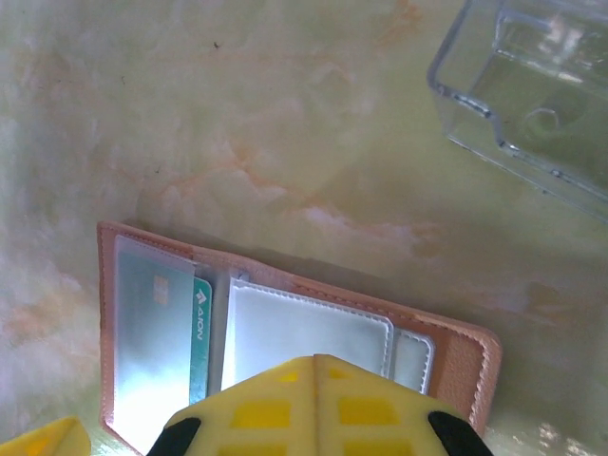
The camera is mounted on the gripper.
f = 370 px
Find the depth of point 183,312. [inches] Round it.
6 inches from the camera.
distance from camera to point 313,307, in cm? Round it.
11 centimeters or so.
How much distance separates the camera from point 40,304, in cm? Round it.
That's 21 centimeters.
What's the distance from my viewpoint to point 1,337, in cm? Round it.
Maybe 24 centimeters.
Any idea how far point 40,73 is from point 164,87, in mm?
Best guess: 95 millimeters.
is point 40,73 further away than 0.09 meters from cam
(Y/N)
Y
